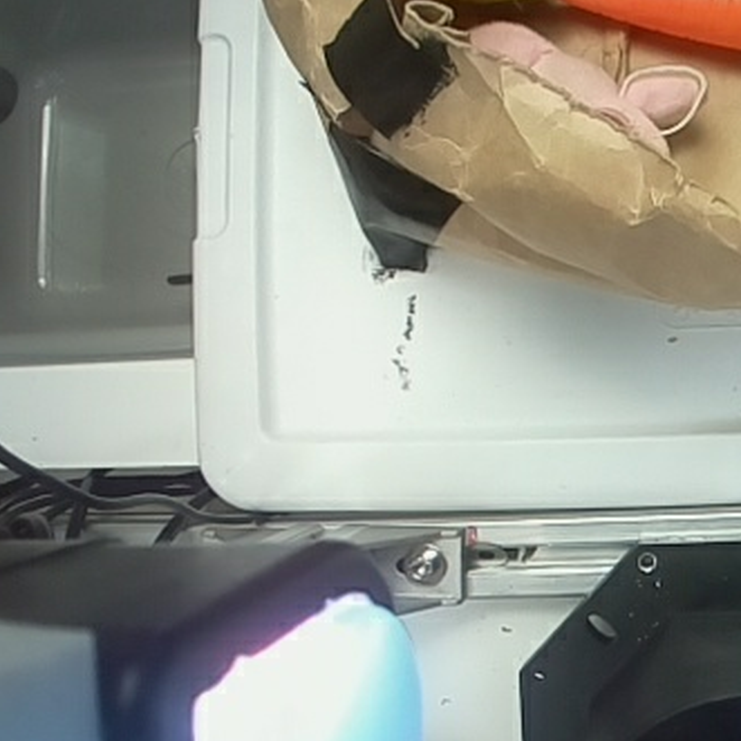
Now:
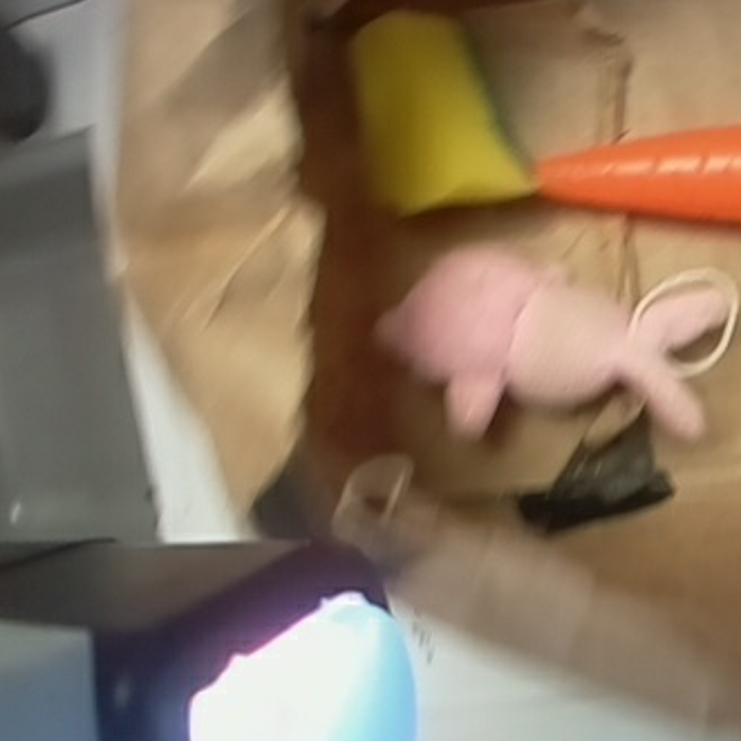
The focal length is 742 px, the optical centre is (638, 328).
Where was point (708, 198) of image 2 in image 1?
[693, 19]
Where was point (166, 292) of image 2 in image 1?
out of view
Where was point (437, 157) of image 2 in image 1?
out of view
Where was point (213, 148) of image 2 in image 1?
out of view
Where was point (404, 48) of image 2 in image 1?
out of view
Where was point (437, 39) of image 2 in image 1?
out of view
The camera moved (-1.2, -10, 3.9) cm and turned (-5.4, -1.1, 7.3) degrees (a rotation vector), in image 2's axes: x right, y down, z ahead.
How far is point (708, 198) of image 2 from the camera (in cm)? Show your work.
Same point in image 1: (693, 19)
Lens distortion: small
With the camera's turn undone = (693, 19) rotated by (5.4, 1.1, -7.3) degrees = (664, -73)
Shift in y = -73 - 198 = -271 px
Pixels from centre = -73 - 328 = -401 px
Depth = (focal length * move down - pixels from centre * move ahead) / shift = (742 * (-10) - (-401) * 3.9) / (-271) = (-7420 - (-1563.9)) / (-271) = -5856.1 / (-271) = 21.6 cm
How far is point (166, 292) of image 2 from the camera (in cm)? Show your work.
Same point in image 1: out of view, so can't triangulate
Estimated depth ~ 13.1 cm
